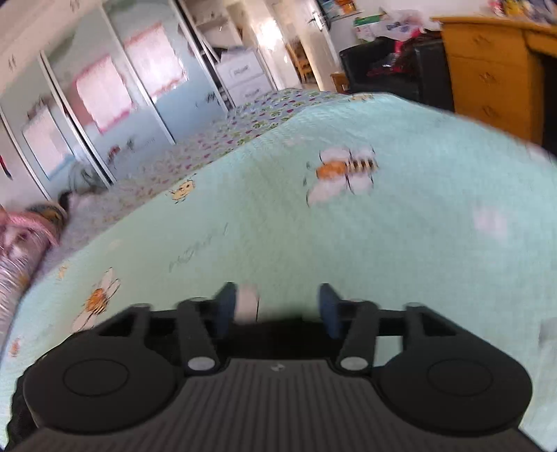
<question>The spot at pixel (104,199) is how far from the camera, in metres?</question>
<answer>Close to 1.113 metres.</answer>
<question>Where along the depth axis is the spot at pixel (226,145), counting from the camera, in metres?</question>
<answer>About 0.781 metres.</answer>
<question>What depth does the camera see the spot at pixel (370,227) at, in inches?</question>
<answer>Somewhere near 11.1 inches.</answer>
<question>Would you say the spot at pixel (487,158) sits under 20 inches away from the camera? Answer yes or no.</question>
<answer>yes</answer>
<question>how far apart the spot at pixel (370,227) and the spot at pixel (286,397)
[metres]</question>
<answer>Roughly 0.261 metres.</answer>
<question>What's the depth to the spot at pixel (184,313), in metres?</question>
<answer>The camera is 0.077 metres from the spot at pixel (184,313).</answer>
